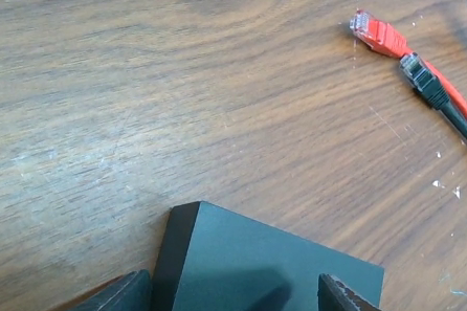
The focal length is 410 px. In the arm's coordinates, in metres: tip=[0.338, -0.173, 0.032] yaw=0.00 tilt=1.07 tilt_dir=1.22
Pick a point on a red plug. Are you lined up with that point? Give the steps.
Red plug: pixel (378, 34)
Spot straight below the gripper: (233, 282)
Gap right in the picture ≈ 0.100 m
Gap up in the picture ≈ 0.135 m
Picture right, in the arm's axes = (cos(yaw), sin(yaw)) = (cos(0.00), sin(0.00)) = (1.000, 0.000)
Picture up, in the arm's axes = (-sin(yaw), cos(yaw)) = (0.000, 1.000)
Move = gap right * picture right + gap up * picture up = 0.100 * (1.000, 0.000) + 0.135 * (0.000, 1.000) = (0.100, 0.135) m
Goal = tip + move = (0.338, -0.173) + (0.100, 0.135) = (0.438, -0.038) m
Distance to move = sqrt(0.100^2 + 0.135^2) = 0.168 m
Lined up (within 0.02 m)? 0.168 >= 0.02, so no
